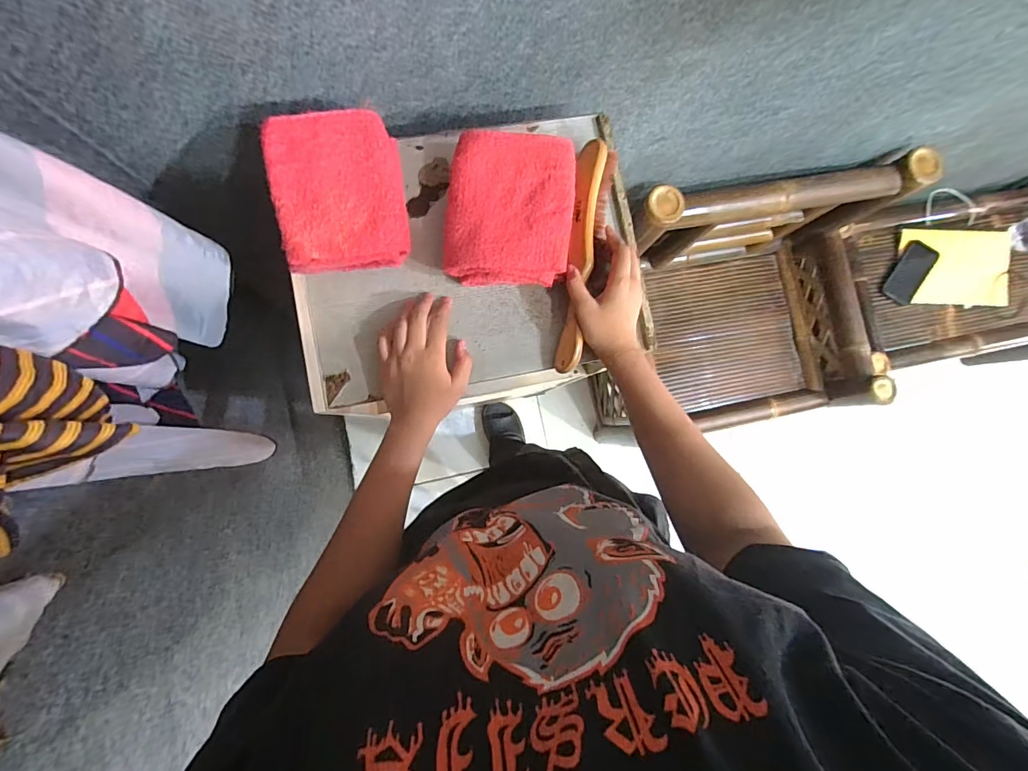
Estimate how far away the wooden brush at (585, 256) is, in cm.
51.5
